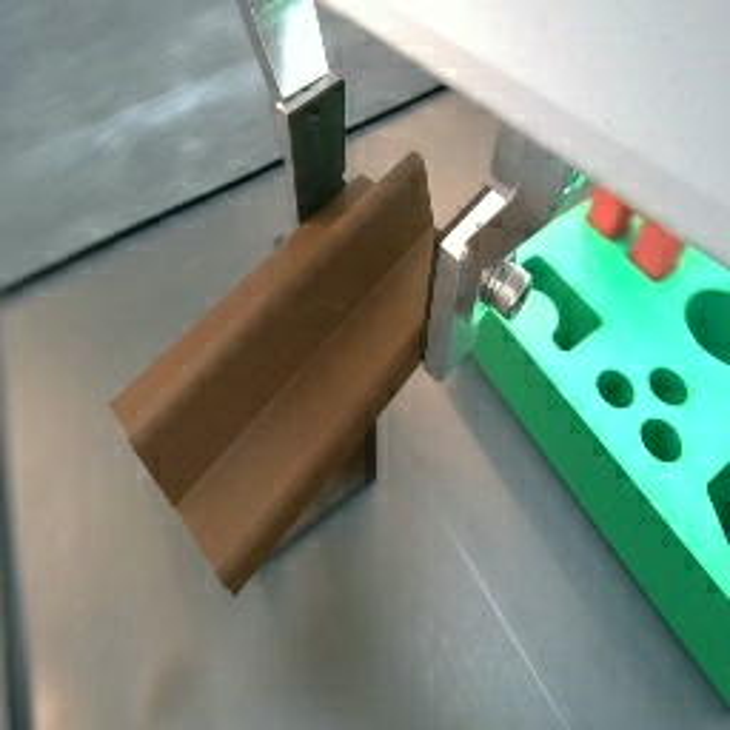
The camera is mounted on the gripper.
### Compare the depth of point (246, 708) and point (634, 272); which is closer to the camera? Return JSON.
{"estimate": "point (246, 708)"}

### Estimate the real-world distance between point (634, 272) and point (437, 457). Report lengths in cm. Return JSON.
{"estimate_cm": 17.1}

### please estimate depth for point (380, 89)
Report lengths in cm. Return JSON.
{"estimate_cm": 50.2}

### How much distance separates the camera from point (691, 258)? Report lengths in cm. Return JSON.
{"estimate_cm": 31.6}

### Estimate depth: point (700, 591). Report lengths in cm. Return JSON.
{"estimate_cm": 22.3}

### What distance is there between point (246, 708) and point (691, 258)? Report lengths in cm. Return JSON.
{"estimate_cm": 36.7}

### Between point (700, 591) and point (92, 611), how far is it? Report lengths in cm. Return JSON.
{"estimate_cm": 33.7}

